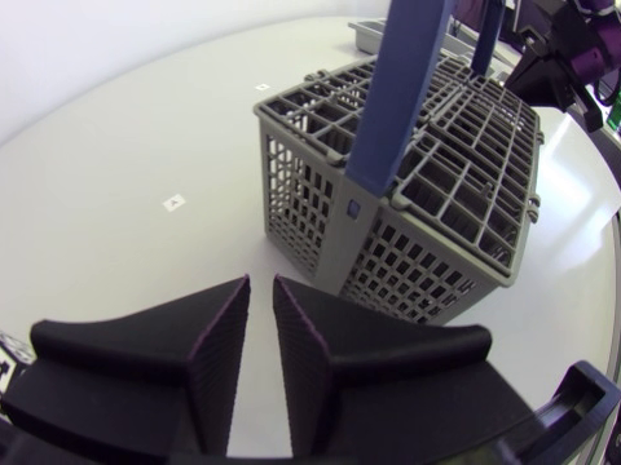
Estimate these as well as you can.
The point at [137, 258] has a depth from the camera of 21 cm.
The depth of the point at [57, 240] is 20 cm.
distance from the point at [241, 54] to the point at [137, 258] is roughly 43 cm
Of the point at [278, 420] and the point at [241, 54], the more distant from the viewpoint is the point at [241, 54].
The direct distance between the point at [146, 105] and the point at [202, 102] works out to 9 cm.
